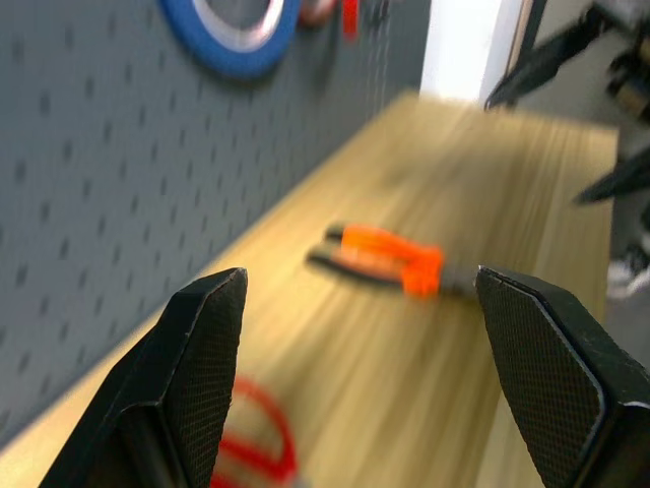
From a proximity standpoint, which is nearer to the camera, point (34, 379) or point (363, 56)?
point (34, 379)

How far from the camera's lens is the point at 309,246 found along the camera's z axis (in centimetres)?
34.5

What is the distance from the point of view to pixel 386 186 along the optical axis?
1.356 ft

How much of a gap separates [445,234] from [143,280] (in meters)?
0.253

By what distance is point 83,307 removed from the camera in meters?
0.253

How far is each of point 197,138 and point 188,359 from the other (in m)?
0.247

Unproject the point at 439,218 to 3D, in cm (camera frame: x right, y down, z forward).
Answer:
(10.8, -2.6, 37.9)

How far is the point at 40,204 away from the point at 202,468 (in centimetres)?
19.7

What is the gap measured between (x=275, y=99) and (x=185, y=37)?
4.61 inches

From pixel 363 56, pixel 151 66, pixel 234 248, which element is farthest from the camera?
pixel 363 56

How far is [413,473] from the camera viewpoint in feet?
0.685

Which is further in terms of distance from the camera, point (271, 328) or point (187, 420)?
point (271, 328)

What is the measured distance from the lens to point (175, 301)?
78 millimetres

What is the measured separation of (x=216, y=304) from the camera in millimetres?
82

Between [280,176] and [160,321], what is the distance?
0.337m

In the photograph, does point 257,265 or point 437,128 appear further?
point 437,128

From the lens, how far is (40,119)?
7.60 inches

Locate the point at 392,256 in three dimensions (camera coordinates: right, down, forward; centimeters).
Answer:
(5.7, 0.9, 33.4)

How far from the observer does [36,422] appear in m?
0.239

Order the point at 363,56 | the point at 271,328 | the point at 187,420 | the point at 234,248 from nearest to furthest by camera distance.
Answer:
the point at 187,420
the point at 271,328
the point at 234,248
the point at 363,56

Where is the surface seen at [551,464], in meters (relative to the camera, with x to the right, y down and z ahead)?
(0.040, 0.038, 0.069)

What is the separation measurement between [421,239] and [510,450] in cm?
18.4

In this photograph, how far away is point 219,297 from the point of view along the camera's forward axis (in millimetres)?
85
